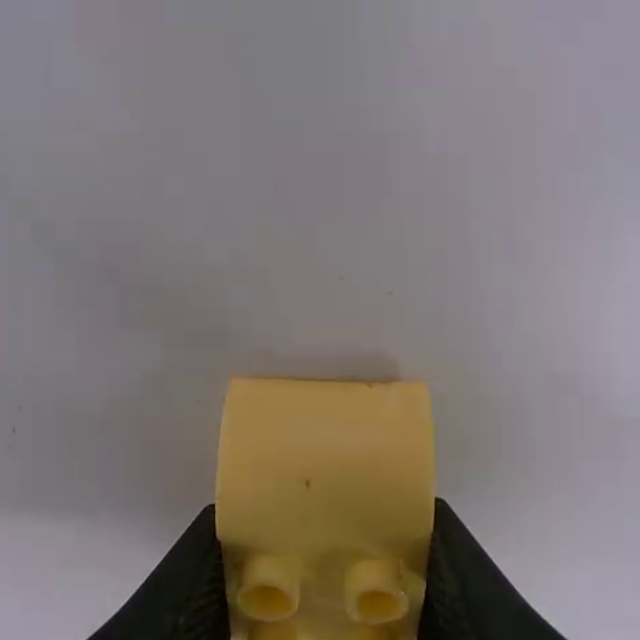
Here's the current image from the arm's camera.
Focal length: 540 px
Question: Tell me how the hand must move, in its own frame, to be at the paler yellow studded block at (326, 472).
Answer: The fingertips need to go 0.1 centimeters right, 2.1 centimeters up and 0.8 centimeters back.

